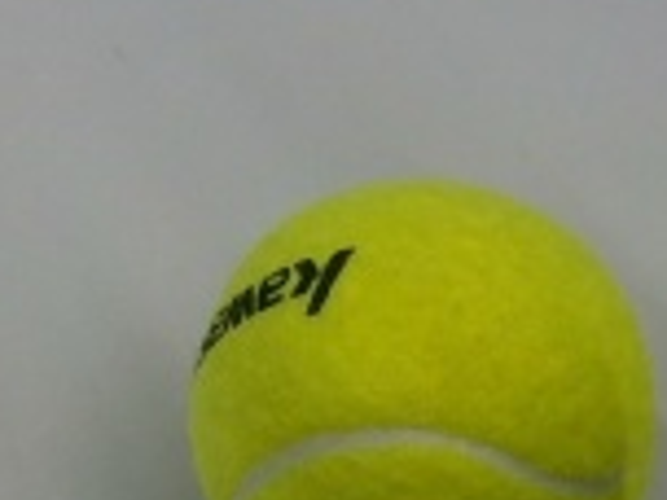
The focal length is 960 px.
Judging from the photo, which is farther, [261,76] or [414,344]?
[261,76]

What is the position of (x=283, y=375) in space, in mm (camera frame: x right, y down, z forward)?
(-6, 15, 115)

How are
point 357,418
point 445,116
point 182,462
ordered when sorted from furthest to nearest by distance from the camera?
point 445,116, point 182,462, point 357,418

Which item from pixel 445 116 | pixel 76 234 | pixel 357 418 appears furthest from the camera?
pixel 445 116

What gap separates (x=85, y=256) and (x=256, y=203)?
0.118 feet

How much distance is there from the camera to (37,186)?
0.194 m

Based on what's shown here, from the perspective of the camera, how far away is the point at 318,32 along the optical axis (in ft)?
0.721

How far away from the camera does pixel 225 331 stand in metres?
0.126

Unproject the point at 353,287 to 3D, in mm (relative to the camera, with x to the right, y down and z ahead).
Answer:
(2, 4, 115)

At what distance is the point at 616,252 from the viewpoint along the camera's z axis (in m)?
0.196

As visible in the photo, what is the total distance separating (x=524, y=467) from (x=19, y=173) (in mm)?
129

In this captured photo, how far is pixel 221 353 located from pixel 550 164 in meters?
0.107

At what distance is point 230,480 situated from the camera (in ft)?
0.400

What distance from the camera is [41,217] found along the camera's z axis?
0.627 ft

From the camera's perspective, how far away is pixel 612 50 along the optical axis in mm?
223

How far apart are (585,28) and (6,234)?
139 mm

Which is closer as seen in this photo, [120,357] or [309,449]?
[309,449]

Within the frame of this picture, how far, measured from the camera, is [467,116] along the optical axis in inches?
8.30

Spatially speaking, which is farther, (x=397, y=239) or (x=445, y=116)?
(x=445, y=116)

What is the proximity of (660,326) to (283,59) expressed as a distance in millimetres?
99

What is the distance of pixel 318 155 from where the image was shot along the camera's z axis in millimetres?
203

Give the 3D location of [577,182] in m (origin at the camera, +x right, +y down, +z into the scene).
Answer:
(0.052, -0.015, 0.204)

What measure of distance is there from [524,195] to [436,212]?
0.273ft
